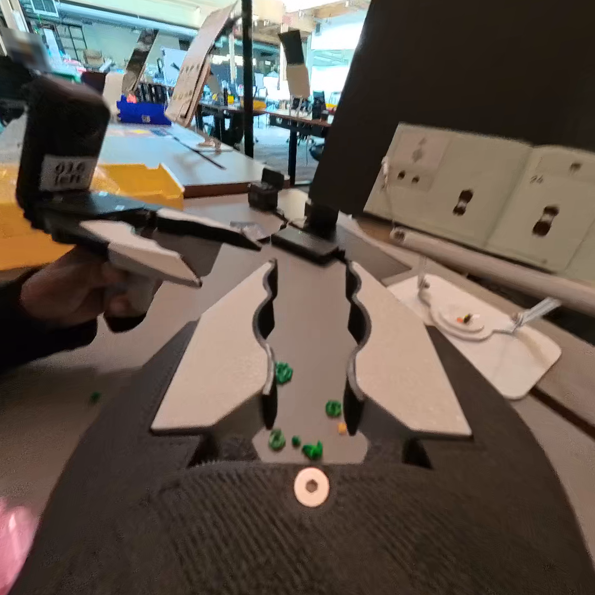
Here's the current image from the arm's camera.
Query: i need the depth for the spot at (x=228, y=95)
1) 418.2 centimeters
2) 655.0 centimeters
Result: 1
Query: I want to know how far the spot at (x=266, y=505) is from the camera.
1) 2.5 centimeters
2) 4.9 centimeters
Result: 2
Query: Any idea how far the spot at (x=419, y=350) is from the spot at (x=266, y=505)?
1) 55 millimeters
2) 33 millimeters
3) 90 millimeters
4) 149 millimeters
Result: 1
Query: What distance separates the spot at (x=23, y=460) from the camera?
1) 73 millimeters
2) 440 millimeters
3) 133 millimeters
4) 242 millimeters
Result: 4
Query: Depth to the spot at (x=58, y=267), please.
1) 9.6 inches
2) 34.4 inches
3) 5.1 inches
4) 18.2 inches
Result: 1
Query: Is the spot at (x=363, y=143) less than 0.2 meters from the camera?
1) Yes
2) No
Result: 2
